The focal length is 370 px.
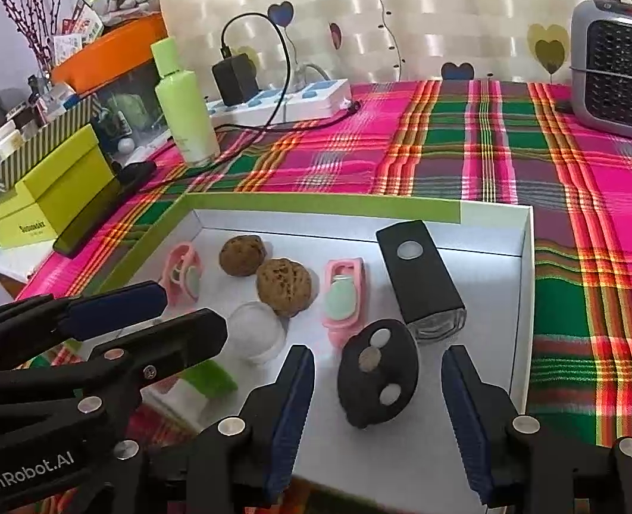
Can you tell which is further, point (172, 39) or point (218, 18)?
point (218, 18)

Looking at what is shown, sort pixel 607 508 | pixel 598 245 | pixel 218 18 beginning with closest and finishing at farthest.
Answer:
pixel 607 508 → pixel 598 245 → pixel 218 18

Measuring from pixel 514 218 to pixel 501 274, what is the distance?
0.102 ft

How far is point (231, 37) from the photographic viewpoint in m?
0.542

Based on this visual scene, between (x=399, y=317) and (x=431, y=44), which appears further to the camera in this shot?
(x=431, y=44)

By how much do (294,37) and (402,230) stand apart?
479 millimetres

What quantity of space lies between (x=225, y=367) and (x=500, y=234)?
6.30 inches

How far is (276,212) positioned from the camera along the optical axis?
23.6 centimetres

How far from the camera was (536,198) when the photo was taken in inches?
8.30

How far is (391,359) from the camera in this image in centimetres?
13.3

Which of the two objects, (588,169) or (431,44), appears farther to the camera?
(431,44)

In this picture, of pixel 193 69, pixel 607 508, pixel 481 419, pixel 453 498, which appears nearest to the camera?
pixel 607 508

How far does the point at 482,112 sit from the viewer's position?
1.084 ft

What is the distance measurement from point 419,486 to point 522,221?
0.437 ft

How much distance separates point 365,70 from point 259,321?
1.479ft

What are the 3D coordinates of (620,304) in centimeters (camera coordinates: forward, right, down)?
(13.8, 15.3, 2.4)

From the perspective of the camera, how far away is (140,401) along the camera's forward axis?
0.320ft

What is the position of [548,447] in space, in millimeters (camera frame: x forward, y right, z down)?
(59, 48, 41)

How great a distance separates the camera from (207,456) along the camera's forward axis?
0.068 metres

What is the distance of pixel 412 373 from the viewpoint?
0.129 meters

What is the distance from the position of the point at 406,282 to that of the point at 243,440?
0.110 meters

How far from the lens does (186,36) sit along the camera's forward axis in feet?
1.746

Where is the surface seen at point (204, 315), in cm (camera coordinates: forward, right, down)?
(13.1, -4.2, 2.1)
